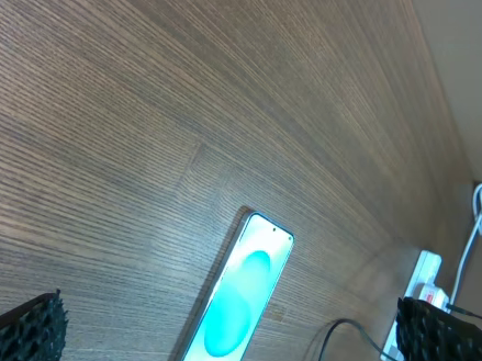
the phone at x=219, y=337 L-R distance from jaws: left: 15 mm
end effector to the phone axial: 135 mm
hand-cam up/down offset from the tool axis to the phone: down: 163 mm
